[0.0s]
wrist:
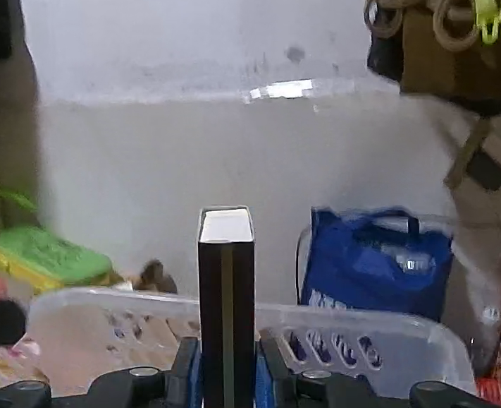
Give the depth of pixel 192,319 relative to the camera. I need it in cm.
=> 33.6cm.
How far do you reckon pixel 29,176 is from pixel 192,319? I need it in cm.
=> 100.2cm.
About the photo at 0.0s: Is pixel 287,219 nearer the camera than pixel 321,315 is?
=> Nope.
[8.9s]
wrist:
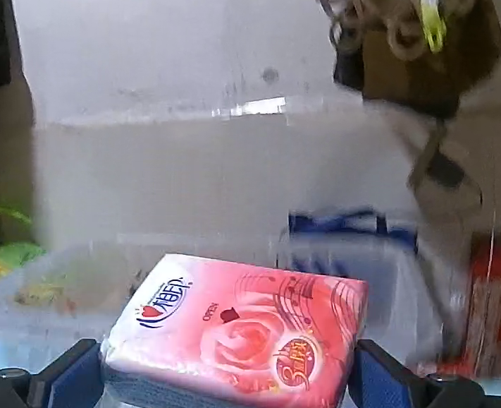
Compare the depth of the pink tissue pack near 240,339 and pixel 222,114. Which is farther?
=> Pixel 222,114.
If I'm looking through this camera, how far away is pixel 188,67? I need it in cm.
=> 109.9cm.
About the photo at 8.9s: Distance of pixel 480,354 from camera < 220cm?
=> Yep.
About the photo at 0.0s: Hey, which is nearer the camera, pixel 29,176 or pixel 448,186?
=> Pixel 448,186.
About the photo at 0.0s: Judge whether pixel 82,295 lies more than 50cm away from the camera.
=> Nope.
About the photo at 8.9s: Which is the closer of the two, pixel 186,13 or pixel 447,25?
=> Pixel 447,25.
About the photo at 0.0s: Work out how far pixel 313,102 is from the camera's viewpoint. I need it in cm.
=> 93.5cm.
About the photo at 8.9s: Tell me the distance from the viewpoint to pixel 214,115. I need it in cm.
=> 109.5cm.
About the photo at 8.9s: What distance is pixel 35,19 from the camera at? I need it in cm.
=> 118.9cm.
